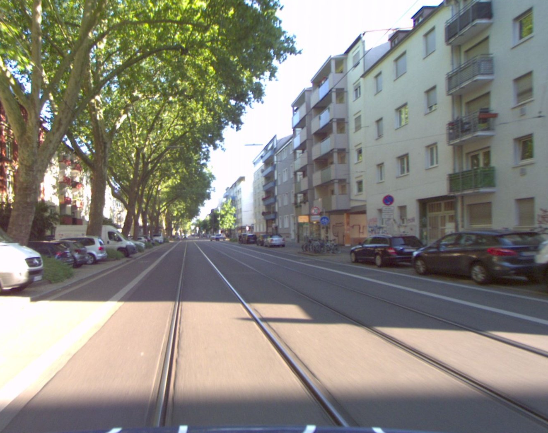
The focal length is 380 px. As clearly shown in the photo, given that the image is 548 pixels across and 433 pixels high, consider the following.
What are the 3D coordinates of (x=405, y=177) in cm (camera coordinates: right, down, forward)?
(823, -249, 2846)

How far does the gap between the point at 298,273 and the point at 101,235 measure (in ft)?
48.1

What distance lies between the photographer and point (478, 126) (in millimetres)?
21552

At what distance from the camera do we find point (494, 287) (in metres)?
12.9

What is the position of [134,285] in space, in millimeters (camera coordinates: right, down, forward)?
(-4762, 2334, 11962)

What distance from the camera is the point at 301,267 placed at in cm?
1899

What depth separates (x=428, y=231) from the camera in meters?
27.1

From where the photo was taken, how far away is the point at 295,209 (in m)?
49.3

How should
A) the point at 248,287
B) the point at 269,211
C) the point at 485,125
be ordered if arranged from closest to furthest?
the point at 248,287 < the point at 485,125 < the point at 269,211

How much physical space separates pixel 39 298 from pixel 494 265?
41.3 feet

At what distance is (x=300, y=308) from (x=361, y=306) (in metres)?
1.37

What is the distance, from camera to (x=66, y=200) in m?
45.6

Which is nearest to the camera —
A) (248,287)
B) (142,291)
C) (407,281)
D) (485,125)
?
(142,291)

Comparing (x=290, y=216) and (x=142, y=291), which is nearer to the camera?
(x=142, y=291)

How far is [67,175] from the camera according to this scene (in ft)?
161

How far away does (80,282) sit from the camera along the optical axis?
12947mm

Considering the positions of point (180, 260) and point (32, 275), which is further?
point (180, 260)

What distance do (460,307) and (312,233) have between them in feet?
128

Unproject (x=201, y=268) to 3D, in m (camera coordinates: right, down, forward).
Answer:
(-3.60, 2.49, 17.61)

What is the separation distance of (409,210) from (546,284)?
17591 millimetres

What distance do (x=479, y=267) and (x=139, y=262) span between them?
17.9m

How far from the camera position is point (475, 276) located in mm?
12752

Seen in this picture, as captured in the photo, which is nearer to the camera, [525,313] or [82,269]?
[525,313]
